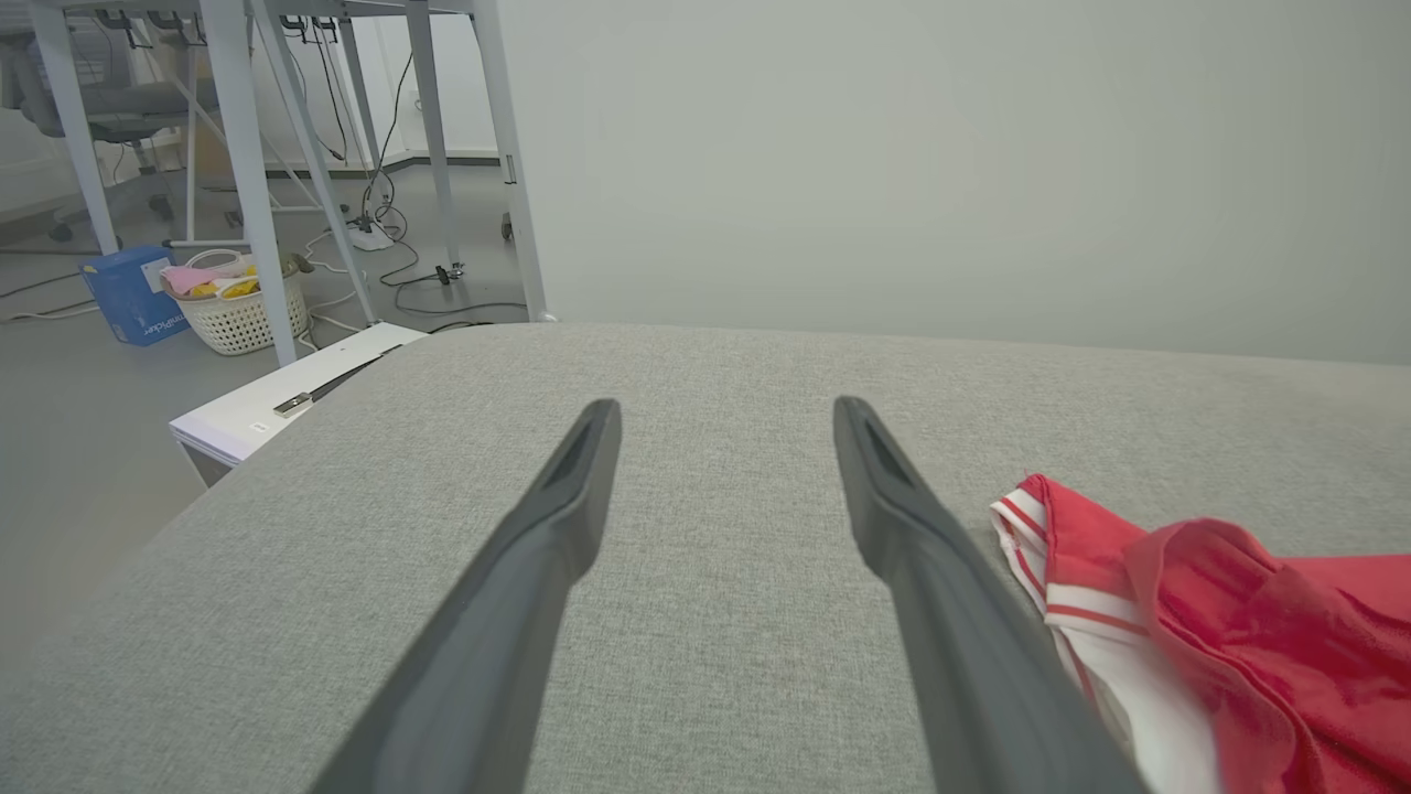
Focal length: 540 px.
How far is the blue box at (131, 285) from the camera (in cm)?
134.7
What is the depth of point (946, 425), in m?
0.33
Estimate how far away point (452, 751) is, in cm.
5.3
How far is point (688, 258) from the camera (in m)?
0.69
